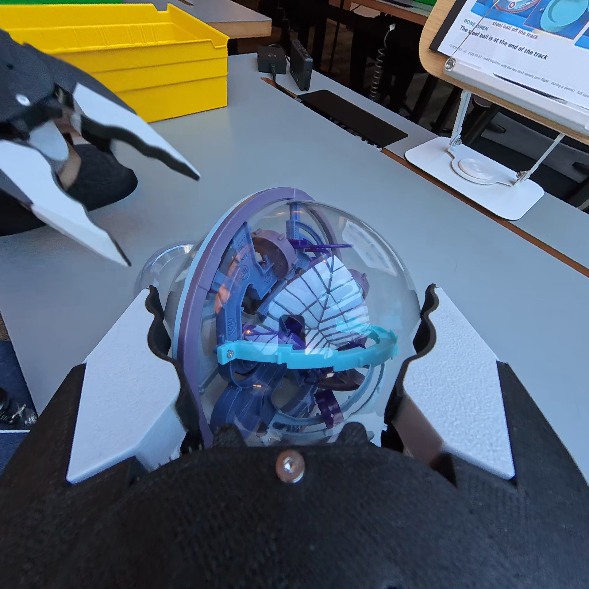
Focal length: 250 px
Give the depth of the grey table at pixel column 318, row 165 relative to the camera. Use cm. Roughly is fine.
42 cm

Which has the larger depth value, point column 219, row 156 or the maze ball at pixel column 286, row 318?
point column 219, row 156

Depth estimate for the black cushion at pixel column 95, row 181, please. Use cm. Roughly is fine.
31 cm

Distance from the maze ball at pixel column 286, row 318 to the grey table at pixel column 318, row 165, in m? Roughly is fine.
0.38 m

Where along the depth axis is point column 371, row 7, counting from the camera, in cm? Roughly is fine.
135 cm

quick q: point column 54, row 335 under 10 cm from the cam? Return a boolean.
false

